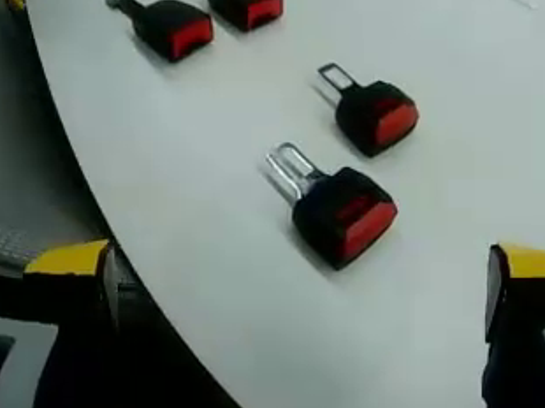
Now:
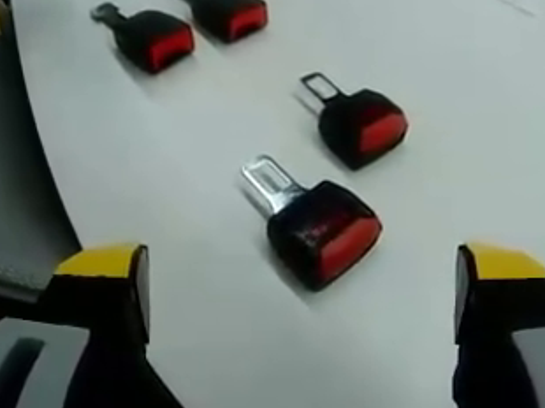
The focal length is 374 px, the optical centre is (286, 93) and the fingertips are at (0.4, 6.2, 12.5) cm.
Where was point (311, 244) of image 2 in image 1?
[335, 227]
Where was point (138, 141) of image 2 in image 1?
[161, 128]
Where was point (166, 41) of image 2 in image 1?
[185, 30]
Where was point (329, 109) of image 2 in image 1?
[345, 100]
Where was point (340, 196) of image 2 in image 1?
[360, 182]
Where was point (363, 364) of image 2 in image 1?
[383, 338]
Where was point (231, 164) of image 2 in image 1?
[254, 151]
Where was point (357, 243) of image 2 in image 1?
[377, 226]
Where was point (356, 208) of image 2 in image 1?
[375, 193]
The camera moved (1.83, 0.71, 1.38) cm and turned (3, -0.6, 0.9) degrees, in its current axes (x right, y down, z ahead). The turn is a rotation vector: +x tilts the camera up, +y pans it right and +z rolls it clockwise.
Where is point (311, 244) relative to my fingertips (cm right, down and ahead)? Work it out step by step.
Match in image 1: (335, 227)
Lens distortion: too large to triangulate
Estimated depth ≈ 18.1 cm
Right of the camera ≈ 1.3 cm
Down from the camera ≈ 7.8 cm
From the fingertips = (right, down, depth) − fingertips = (1.3, 7.8, 18.1) − (0.4, 6.2, 12.5) = (0.9, 1.6, 5.6) cm
Would closing now pinch that exact spot? no
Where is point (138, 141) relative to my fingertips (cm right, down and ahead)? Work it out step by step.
Match in image 1: (161, 128)
Lens distortion: too large to triangulate
Estimated depth ≈ 25.9 cm
Right of the camera ≈ -11.0 cm
Down from the camera ≈ 3.5 cm
From the fingertips = (right, down, depth) − fingertips = (-11.0, 3.5, 25.9) − (0.4, 6.2, 12.5) = (-11.4, -2.7, 13.4) cm
Would closing now pinch that exact spot? no
